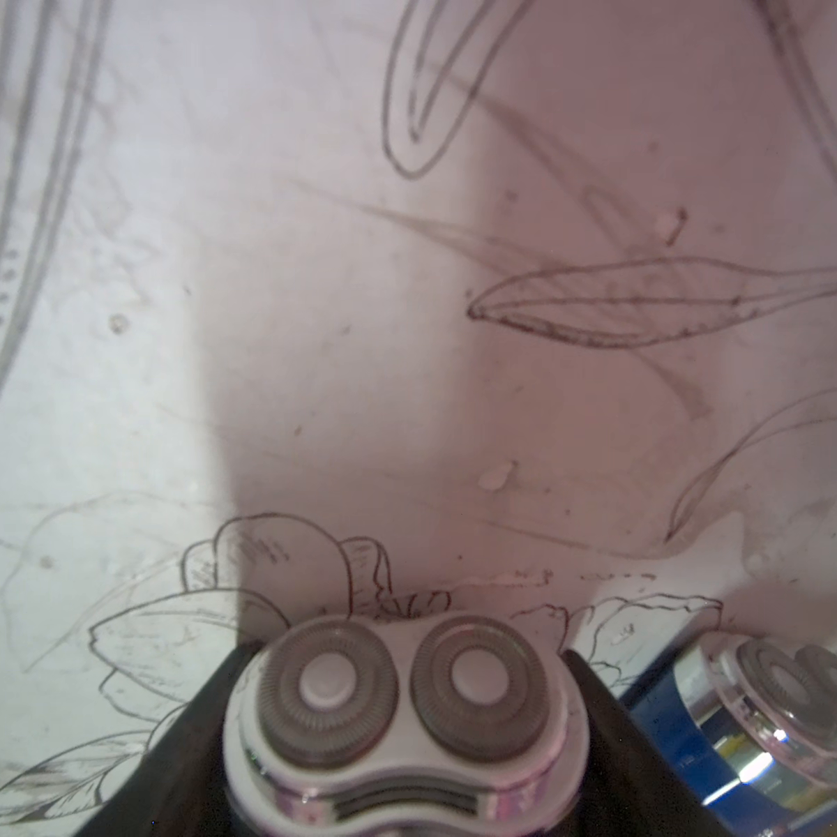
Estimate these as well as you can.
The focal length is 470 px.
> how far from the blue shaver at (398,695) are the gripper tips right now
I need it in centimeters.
3 cm
